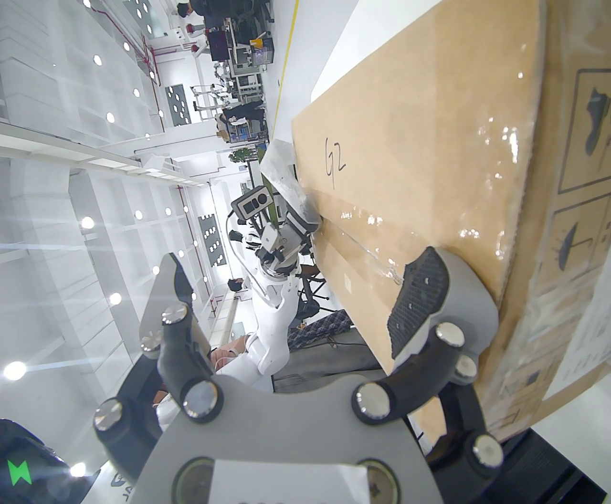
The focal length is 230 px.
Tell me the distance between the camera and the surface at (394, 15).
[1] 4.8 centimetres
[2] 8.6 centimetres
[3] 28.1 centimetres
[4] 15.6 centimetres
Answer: 3
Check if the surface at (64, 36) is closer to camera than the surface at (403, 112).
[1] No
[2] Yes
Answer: 1
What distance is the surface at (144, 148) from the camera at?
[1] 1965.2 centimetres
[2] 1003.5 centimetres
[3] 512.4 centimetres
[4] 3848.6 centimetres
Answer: 3
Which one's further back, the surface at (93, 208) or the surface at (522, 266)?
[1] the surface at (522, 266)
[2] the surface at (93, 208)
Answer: 2
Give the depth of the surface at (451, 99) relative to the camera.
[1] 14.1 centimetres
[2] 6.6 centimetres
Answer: 2
